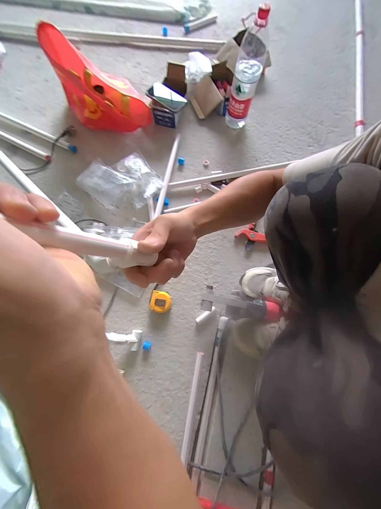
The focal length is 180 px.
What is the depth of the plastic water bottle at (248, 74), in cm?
64.8
